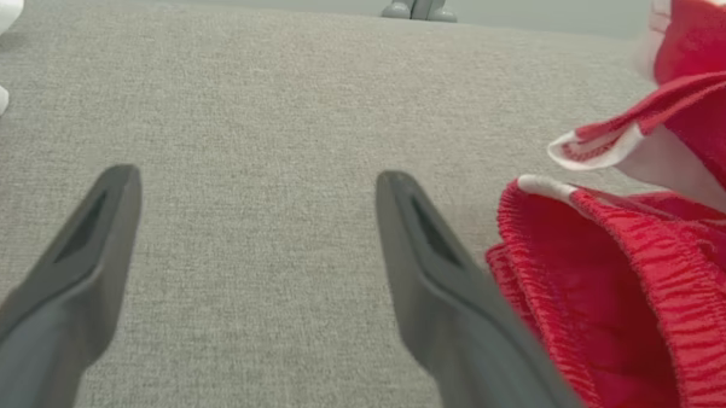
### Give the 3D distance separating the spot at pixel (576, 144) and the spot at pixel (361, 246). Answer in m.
Roughly 0.088 m

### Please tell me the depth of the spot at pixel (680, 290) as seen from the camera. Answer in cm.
Roughly 18.0 cm

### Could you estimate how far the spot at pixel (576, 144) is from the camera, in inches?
Roughly 8.3 in

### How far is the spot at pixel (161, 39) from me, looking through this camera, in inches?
Roughly 13.7 in

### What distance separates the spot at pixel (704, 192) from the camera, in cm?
Roughly 20.8 cm

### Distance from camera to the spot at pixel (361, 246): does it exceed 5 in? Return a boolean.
True

